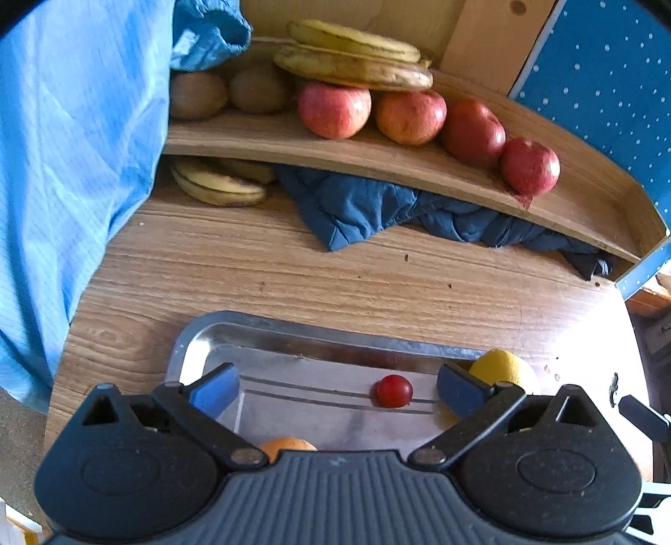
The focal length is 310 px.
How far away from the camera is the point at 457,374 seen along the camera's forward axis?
118mm

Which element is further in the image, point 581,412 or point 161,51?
point 161,51

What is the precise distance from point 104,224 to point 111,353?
0.110 m

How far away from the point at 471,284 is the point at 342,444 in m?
0.194

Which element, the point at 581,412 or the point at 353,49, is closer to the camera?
the point at 581,412

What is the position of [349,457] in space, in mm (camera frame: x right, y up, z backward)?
(2, -36, -61)

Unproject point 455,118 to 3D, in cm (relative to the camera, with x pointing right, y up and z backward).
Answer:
(11.2, 16.5, -24.8)

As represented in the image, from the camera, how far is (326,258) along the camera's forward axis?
27.1 cm

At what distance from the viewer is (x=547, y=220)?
0.272 metres

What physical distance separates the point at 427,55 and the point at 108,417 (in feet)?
1.195

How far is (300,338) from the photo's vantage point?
0.216 m

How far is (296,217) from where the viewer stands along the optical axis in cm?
28.8

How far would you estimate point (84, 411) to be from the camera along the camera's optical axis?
6.4 cm

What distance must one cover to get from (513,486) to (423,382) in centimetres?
18.9

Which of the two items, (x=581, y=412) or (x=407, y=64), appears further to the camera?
(x=407, y=64)

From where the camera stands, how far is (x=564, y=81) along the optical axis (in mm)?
218

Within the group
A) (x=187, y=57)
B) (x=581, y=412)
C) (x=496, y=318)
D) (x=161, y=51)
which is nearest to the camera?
(x=581, y=412)

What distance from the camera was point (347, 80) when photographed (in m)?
0.198

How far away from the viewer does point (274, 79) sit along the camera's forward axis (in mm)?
227

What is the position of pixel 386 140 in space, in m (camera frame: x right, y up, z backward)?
(0.045, 0.144, -0.270)

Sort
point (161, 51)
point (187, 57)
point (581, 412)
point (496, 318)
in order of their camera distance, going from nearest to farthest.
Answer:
point (581, 412), point (161, 51), point (187, 57), point (496, 318)

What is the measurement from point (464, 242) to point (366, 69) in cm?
20.5

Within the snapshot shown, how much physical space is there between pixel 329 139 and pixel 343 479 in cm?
26.1
